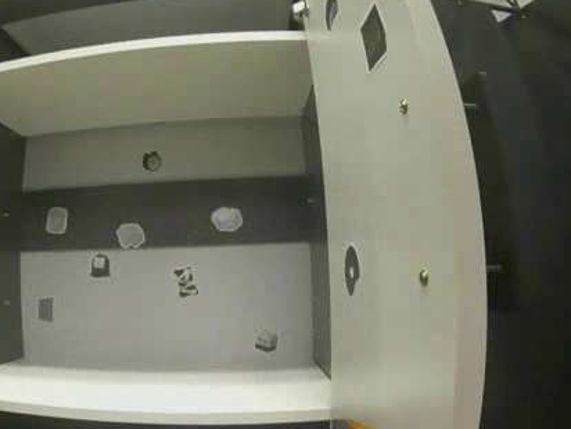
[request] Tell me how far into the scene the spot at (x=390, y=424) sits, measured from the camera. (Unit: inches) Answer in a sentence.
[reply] The distance between the lens and the spot at (x=390, y=424) is 10.2 inches.
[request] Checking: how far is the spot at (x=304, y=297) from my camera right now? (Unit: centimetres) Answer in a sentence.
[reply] Along the camera's viewing axis, the spot at (x=304, y=297) is 72.4 centimetres out.
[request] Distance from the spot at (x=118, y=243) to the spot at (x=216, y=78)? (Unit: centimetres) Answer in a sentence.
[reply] The distance from the spot at (x=216, y=78) to the spot at (x=118, y=243) is 35.5 centimetres.
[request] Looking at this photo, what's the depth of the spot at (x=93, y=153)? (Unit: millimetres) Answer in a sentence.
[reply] The spot at (x=93, y=153) sits 724 millimetres from the camera.
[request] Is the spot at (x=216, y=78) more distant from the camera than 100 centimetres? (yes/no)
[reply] No
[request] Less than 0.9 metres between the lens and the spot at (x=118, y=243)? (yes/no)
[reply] Yes
